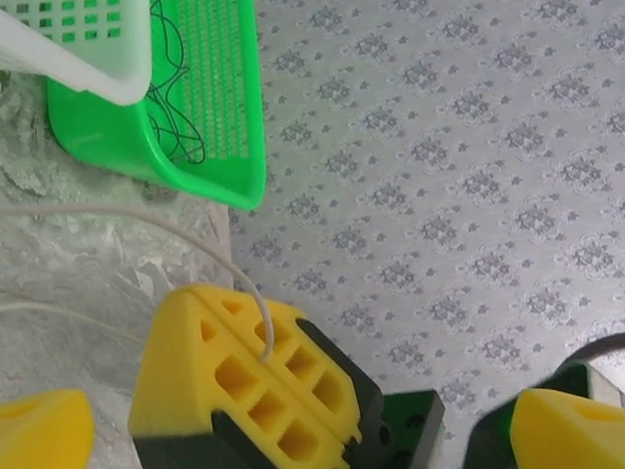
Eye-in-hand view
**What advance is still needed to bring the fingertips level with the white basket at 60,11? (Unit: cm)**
approximately 24.8 cm

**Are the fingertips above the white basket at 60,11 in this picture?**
no

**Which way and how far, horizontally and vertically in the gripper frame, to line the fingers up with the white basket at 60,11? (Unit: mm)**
left 146 mm, up 71 mm

